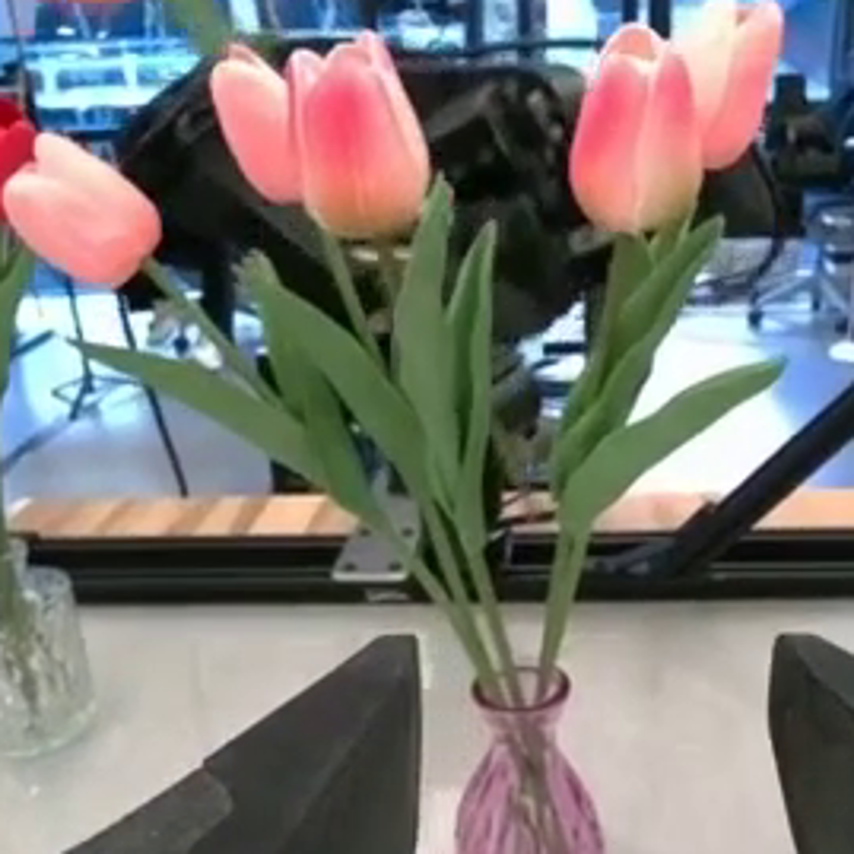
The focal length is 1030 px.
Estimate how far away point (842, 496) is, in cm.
80.4
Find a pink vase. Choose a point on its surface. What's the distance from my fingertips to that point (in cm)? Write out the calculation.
Where the fingertips would meet: pixel (597, 688), depth ≈ 11.0 cm
Pink vase: pixel (531, 836), depth ≈ 39.8 cm
Forward = object depth − fingertip depth = 39.8 − 11.0 = 28.8 cm
Right of the fingertips ≈ 0.1 cm
Down from the fingertips ≈ 10.8 cm
Total distance = √(forward² + right² + down²) = √(28.8² + 0.1² + 10.8²) = 30.8 cm
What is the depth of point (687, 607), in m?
0.660
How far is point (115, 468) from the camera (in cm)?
320.9
